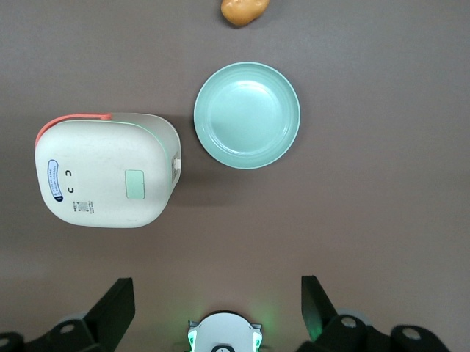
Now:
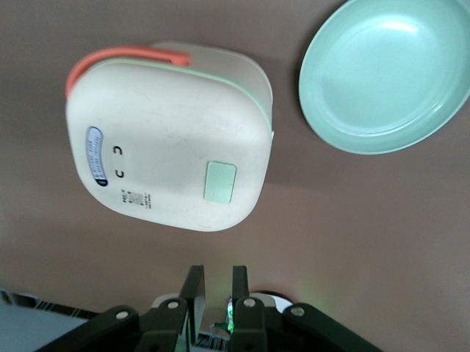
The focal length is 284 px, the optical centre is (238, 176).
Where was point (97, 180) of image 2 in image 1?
[55, 198]
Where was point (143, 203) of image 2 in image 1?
[88, 209]
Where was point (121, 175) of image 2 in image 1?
[72, 191]
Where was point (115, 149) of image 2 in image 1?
[67, 172]
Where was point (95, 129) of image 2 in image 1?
[53, 161]
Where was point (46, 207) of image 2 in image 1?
[15, 263]
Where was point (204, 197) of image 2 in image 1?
[127, 196]
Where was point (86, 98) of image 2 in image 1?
[47, 142]
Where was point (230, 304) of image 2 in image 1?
[189, 333]
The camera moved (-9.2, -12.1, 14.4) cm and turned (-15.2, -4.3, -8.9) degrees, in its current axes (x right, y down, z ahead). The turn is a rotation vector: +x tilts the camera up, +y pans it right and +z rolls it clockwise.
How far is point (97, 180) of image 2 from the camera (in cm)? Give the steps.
Match in image 1: (55, 198)
Lens distortion: small
With the camera's turn undone = (55, 198) rotated by (15.2, 4.3, 8.9) degrees = (84, 96)
Disparity in y = 96 − 180 = -84 px
Pixels from centre = 96 − 176 = -80 px
Depth = (focal length × move down − pixels from centre × move ahead) / disparity = (284 × (-12.1) − (-80) × 14.4) / (-84) = (-3436.4 − (-1152)) / (-84) = -2284.4 / (-84) = 27.2 cm
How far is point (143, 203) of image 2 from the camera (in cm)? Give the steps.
Match in image 1: (88, 209)
Lens distortion: small
With the camera's turn undone = (88, 209) rotated by (15.2, 4.3, 8.9) degrees = (115, 112)
Disparity in y = 112 − 203 = -91 px
Pixels from centre = 112 − 176 = -64 px
Depth = (focal length × move down − pixels from centre × move ahead) / disparity = (284 × (-12.1) − (-64) × 14.4) / (-91) = (-3436.4 − (-921.6)) / (-91) = -2514.8 / (-91) = 27.6 cm
